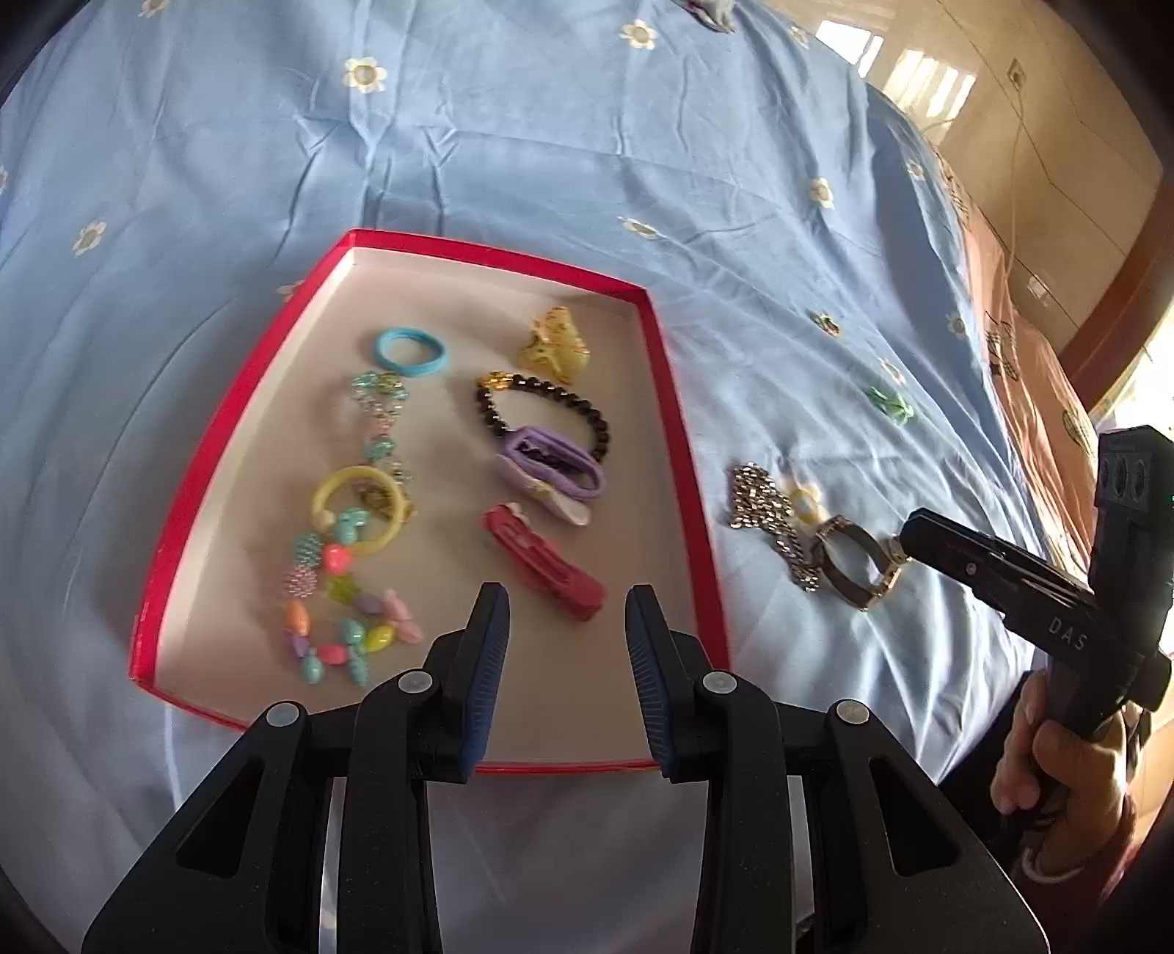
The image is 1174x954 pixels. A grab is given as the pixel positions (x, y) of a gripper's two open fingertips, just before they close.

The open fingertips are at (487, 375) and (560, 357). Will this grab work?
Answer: No

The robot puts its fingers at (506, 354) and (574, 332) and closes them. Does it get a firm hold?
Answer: Yes

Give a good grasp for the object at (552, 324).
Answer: [[497, 353], [591, 343]]

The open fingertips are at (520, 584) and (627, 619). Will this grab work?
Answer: No

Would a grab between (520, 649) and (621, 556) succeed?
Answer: Yes

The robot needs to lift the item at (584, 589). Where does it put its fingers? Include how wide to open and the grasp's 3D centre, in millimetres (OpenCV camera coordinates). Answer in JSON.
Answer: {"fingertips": [[459, 501], [620, 634]], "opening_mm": 85, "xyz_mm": [-11, 34, 178]}

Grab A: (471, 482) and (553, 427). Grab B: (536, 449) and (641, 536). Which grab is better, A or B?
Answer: A

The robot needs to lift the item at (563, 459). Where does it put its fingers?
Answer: [[462, 440], [635, 516]]

